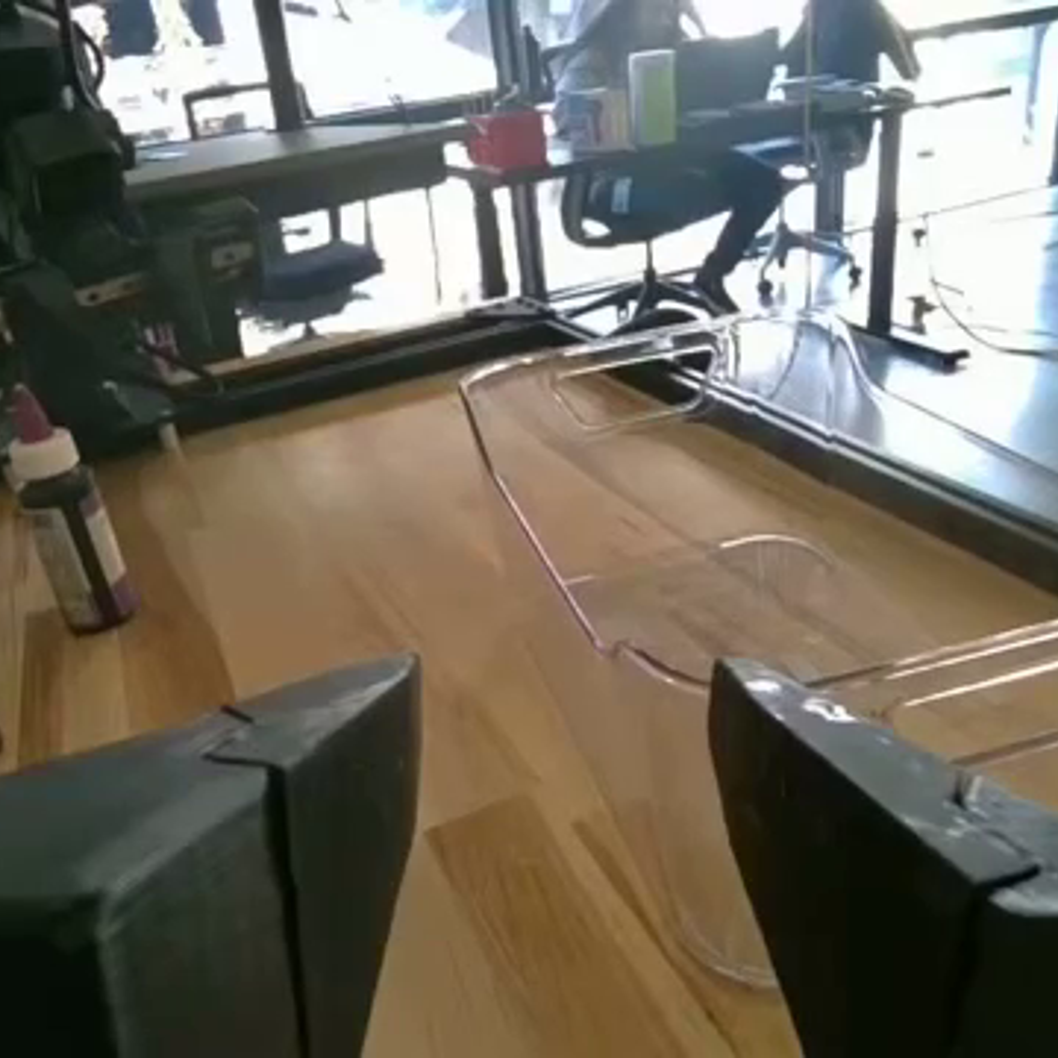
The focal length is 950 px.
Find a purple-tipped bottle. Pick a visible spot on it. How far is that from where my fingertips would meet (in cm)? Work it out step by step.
Where the fingertips would meet: at (582, 694), depth ≈ 10.9 cm
Purple-tipped bottle: at (74, 542), depth ≈ 43.7 cm
Forward = object depth − fingertip depth = 43.7 − 10.9 = 32.8 cm
Right of the fingertips ≈ -20.2 cm
Down from the fingertips ≈ -1.4 cm
Total distance = √(forward² + right² + down²) = √(32.8² + (-20.2)² + (-1.4)²) = 38.5 cm
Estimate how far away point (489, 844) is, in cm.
30.5
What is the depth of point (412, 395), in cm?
72.3
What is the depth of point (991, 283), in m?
3.49
